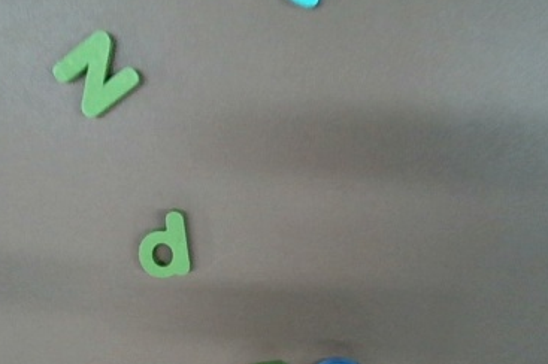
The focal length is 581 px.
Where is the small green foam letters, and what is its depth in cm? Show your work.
Location: (169, 245)
Edges: (140, 248), (187, 242)
Apparent span = sqrt((187 - 140)**2 + (248 - 242)**2) = 47 px
Actual span ~ 2.4 cm
Distance = focal length * actual span / apparent span = 581 * 2.4 / 47 = 29.7 cm
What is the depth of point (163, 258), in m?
0.291
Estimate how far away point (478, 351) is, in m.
0.302
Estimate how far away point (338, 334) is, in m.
0.300
